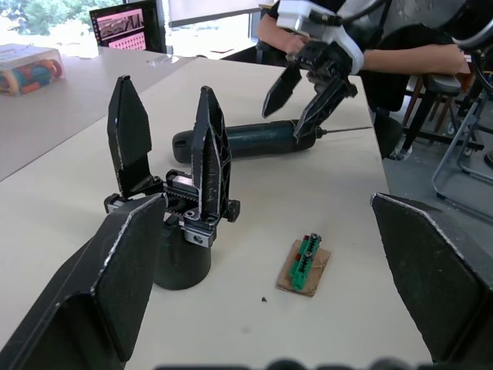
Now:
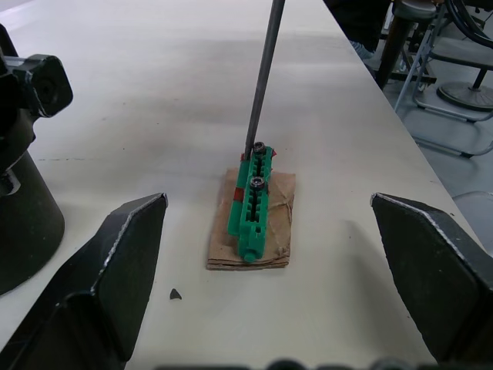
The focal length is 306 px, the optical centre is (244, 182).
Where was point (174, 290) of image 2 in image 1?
[263, 297]
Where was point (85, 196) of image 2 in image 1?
[216, 245]
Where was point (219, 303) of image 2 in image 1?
[282, 306]
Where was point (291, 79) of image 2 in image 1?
[331, 178]
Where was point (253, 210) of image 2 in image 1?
[302, 267]
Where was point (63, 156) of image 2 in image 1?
hidden
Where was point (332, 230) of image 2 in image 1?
[338, 282]
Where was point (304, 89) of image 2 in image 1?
[338, 188]
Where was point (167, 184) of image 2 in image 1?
[256, 244]
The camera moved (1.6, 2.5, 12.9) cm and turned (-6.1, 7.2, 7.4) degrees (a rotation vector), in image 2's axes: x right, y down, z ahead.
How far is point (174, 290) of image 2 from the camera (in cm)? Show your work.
In image 1: (263, 297)
Lens distortion: small
With the camera's turn undone = (263, 297) rotated by (6.1, -7.2, -7.4) degrees = (237, 260)
Shift in x = 237 − 174 = 63 px
Pixels from centre = 237 − 244 = -7 px
Depth = (focal length × move right − pixels from centre × move ahead) ÷ shift = (306 × 1.6 − (-7) × 12.9) ÷ 63 = (489.6 − (-90.3)) ÷ 63 = 579.9 ÷ 63 = 9.2 cm
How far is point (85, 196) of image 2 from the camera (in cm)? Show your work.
In image 1: (216, 245)
Lens distortion: small
With the camera's turn undone = (216, 245) rotated by (6.1, -7.2, -7.4) degrees = (184, 218)
Shift in x = 184 − 85 = 99 px
Pixels from centre = 184 − 244 = -60 px
Depth = (focal length × move right − pixels from centre × move ahead) ÷ shift = (306 × 1.6 − (-60) × 12.9) ÷ 99 = (489.6 − (-774)) ÷ 99 = 1263.6 ÷ 99 = 12.8 cm
